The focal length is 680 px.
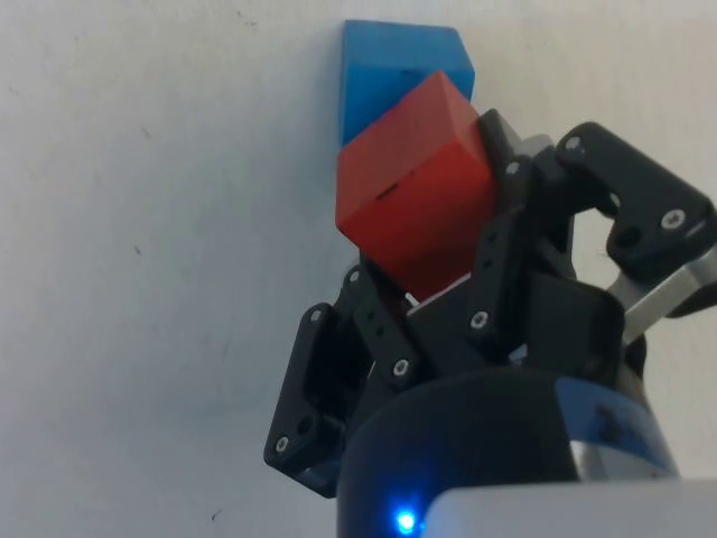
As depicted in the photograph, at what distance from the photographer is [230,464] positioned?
0.485 metres

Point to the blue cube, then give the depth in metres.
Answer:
(385,72), 0.258 metres

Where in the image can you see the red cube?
(418, 179)

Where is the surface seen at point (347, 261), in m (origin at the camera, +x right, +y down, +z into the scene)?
(-0.007, -0.011, 0.377)

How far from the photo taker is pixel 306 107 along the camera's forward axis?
31.9cm

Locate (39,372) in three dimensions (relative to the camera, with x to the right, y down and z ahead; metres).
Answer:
(-0.196, 0.056, 0.419)

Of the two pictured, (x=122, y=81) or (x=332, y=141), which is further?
(x=332, y=141)

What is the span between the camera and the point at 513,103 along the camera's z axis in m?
0.325

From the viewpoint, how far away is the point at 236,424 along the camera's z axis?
1.505 feet

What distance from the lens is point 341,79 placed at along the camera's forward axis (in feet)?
0.986

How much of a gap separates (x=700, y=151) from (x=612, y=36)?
8.3 centimetres

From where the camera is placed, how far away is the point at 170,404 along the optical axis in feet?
1.454

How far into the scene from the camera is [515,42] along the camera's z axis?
306 millimetres

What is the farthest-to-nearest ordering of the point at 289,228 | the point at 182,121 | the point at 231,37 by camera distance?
the point at 289,228 > the point at 182,121 > the point at 231,37

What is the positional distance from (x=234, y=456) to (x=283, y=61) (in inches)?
11.29

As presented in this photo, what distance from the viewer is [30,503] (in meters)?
0.503

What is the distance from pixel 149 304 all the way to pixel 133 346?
3.6 cm

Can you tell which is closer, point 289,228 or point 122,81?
point 122,81

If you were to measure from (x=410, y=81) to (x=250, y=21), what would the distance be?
0.083m
